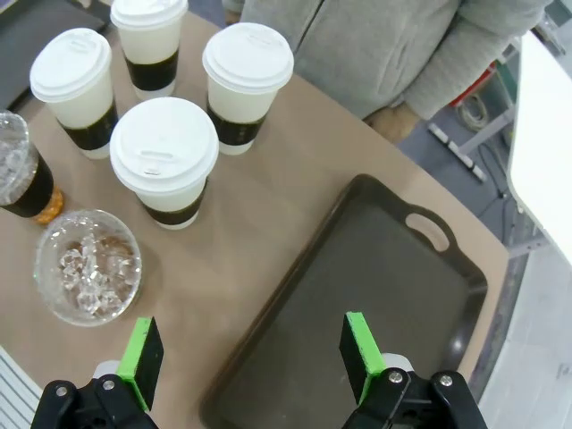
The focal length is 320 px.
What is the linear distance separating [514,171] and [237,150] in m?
0.614

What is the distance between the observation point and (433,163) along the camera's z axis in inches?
70.66

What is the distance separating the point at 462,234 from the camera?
0.499 meters

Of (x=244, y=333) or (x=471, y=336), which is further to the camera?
(x=471, y=336)

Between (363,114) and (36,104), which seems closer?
(36,104)

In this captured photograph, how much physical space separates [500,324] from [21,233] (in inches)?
84.99

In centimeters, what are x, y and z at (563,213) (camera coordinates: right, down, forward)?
(74.1, -2.4, 63.9)

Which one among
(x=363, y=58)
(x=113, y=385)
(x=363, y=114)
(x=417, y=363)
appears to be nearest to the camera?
(x=113, y=385)

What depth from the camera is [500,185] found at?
1.931 meters

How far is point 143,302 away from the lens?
349 mm

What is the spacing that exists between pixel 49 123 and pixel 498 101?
122.66 inches

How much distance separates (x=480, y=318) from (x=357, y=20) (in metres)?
0.514

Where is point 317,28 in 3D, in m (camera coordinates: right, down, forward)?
(0.049, -0.308, 0.450)

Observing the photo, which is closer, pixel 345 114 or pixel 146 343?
pixel 146 343

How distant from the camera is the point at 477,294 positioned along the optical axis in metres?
0.452

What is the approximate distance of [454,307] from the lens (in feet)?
1.476

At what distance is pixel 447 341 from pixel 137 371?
463 millimetres

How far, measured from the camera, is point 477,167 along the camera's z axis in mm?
1841

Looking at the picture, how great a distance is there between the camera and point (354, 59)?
1.555 feet

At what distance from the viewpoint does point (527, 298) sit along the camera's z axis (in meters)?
1.557

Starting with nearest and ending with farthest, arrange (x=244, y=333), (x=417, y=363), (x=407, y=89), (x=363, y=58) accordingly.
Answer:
(x=244, y=333)
(x=417, y=363)
(x=363, y=58)
(x=407, y=89)

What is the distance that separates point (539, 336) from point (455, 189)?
1016mm

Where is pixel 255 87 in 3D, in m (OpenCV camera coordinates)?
(-0.029, -0.124, 0.280)
